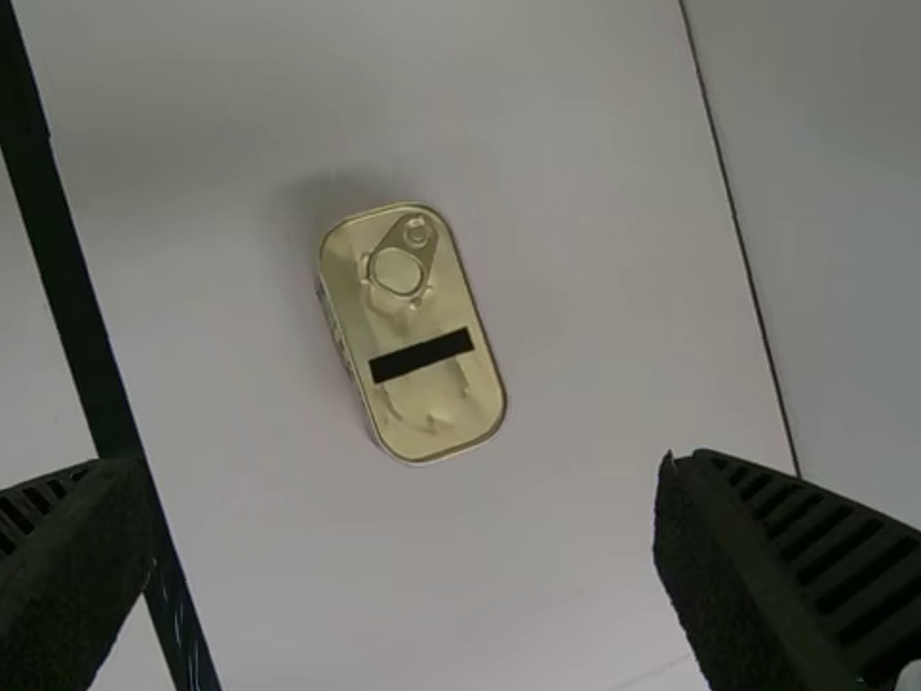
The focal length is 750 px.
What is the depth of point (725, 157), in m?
0.375
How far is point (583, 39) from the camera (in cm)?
35.9
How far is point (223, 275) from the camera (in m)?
0.324
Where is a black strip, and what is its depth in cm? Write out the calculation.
Pixel: (421, 356)
Endpoints: (373, 372), (470, 338)
Size in the image = √((470 - 373)² + (372 - 338)²) = 103 px
Actual size ≈ 4.1 cm
Depth = focal length × actual size / size in the image = 750 × 4.1 / 103 = 29.9 cm
